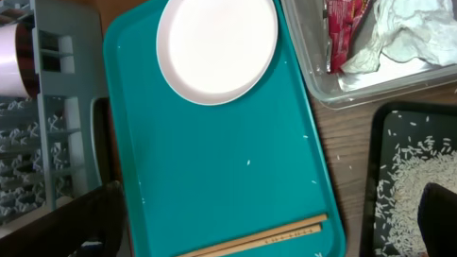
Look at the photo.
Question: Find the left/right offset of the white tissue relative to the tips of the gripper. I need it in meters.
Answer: Right: 0.145 metres.

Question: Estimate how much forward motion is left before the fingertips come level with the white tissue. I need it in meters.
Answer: ~0.230 metres.

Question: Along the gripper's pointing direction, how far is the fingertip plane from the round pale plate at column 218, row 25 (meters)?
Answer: ~0.350 metres.

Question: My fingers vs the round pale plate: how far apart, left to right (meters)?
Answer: Left: 0.075 metres.

